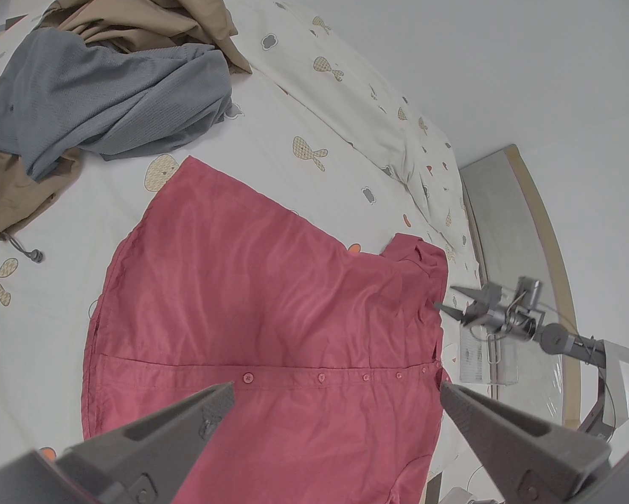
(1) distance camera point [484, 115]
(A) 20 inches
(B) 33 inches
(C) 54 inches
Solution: B
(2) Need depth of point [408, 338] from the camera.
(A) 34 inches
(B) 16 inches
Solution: B
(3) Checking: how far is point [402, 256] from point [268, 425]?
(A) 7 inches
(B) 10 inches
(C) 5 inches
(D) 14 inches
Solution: D
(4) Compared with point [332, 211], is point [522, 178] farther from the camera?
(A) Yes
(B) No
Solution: A
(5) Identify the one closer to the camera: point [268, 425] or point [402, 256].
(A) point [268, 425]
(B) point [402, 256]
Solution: A
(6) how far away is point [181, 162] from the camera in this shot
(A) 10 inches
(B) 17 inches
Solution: A
